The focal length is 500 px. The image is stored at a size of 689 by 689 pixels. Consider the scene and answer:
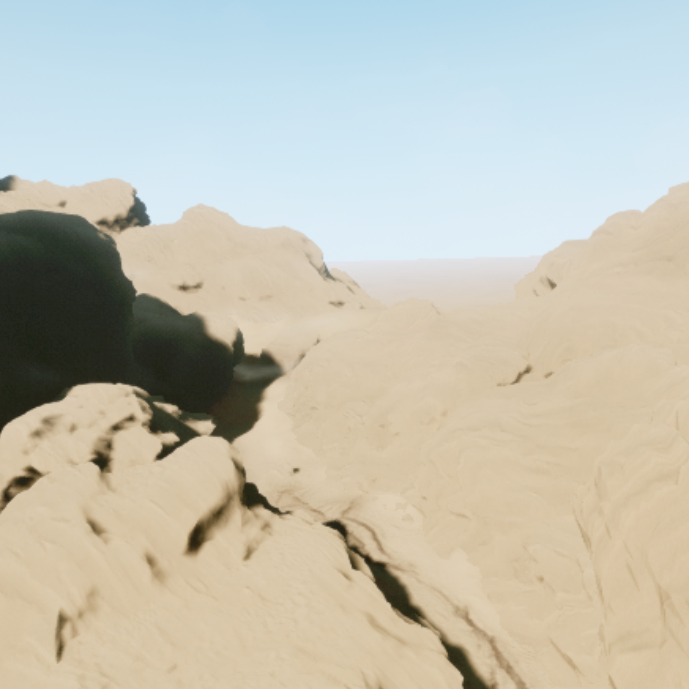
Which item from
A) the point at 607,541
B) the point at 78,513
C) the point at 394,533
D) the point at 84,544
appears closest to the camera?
the point at 607,541

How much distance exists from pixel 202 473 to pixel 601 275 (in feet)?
128

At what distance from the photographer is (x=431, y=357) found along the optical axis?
1945 inches

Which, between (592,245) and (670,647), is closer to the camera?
(670,647)

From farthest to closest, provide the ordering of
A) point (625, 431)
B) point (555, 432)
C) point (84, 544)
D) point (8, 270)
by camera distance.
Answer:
point (8, 270)
point (555, 432)
point (625, 431)
point (84, 544)

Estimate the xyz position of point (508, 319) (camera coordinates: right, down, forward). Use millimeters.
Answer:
(18133, -2661, 55147)

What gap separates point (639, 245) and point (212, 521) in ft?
145

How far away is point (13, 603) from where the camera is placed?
2167 centimetres

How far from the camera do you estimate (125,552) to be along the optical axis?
23.7 m

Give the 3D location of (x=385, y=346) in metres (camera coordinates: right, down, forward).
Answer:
(4.78, 0.31, 57.60)

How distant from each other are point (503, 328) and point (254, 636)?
41366mm

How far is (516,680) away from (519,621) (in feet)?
11.9

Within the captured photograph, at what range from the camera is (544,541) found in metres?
29.8

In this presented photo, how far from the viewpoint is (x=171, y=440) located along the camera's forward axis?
47475mm

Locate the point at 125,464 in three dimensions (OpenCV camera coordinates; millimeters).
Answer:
(-17928, 9938, 41645)

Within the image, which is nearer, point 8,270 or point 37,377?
point 37,377

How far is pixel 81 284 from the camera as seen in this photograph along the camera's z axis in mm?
57896

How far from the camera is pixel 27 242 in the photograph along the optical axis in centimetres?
5735

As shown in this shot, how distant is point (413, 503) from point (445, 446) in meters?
7.34

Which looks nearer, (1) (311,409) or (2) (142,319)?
(1) (311,409)

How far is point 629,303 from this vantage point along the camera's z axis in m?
42.3

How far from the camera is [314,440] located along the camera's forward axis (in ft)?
190

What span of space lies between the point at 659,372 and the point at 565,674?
64.4 ft
